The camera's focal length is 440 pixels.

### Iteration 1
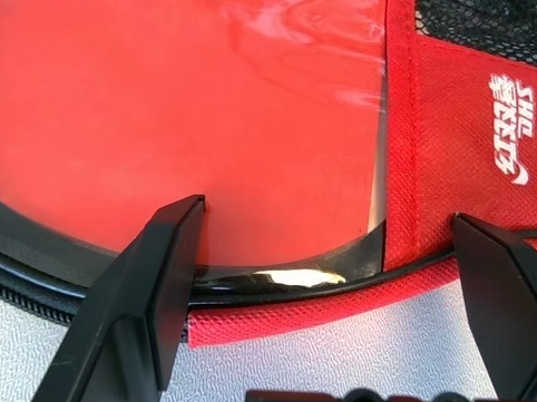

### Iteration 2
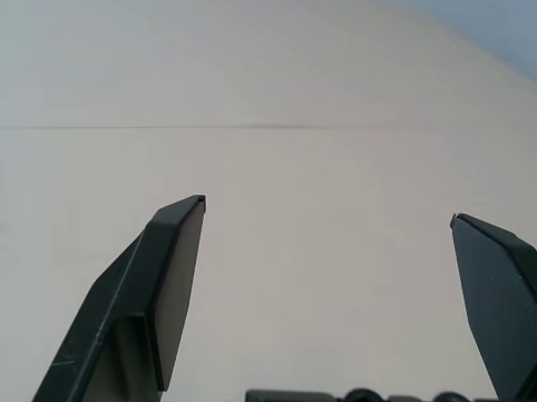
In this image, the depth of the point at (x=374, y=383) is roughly 24.8 cm.
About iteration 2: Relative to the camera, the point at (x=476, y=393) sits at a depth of 25.4 cm.
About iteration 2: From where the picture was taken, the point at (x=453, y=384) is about 25.4 cm away.
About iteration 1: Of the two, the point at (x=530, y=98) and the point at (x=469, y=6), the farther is the point at (x=469, y=6).
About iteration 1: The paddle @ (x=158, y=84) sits 13.6 cm from the camera.
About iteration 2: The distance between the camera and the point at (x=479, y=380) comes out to 25.8 cm.
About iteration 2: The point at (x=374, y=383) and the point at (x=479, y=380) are 6.7 cm apart.
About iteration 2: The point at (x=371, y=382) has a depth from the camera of 24.8 cm.
